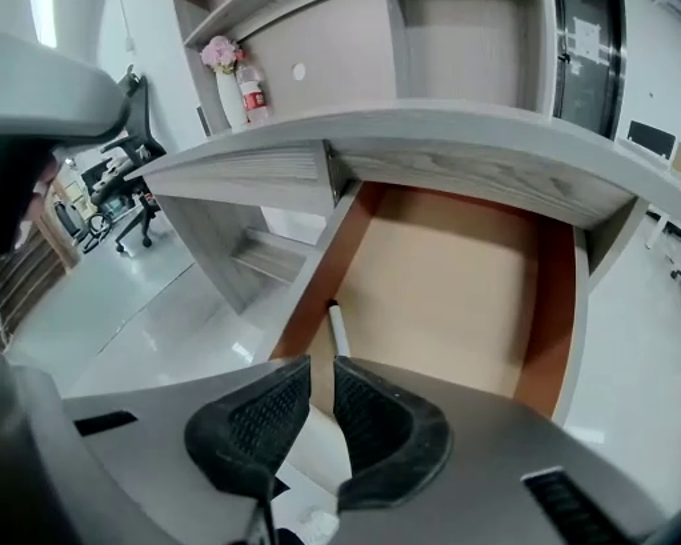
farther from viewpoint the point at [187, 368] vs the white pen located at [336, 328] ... point at [187, 368]
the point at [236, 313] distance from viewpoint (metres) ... 0.883
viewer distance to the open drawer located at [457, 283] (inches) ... 6.4
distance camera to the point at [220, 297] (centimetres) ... 89.5
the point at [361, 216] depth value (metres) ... 0.179
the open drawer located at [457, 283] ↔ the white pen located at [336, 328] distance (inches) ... 4.3
